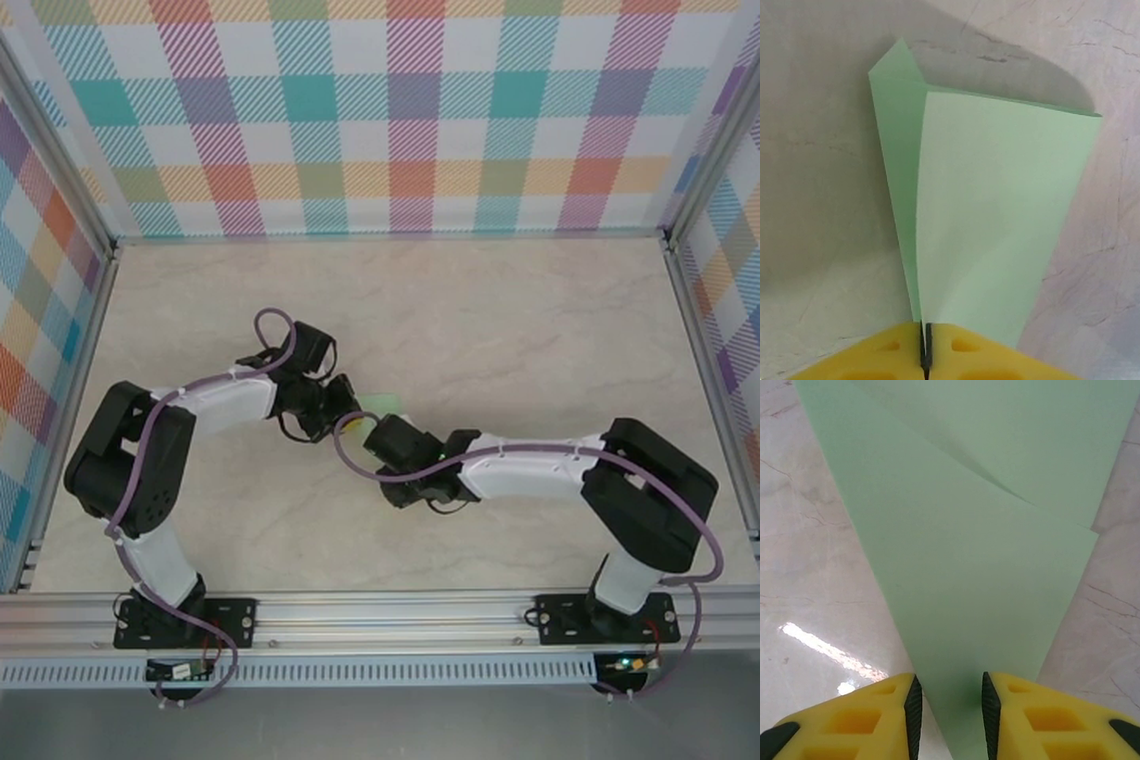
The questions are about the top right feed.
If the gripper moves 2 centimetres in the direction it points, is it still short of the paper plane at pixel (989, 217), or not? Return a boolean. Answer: True
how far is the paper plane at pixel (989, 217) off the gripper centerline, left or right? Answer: 1.9 centimetres right
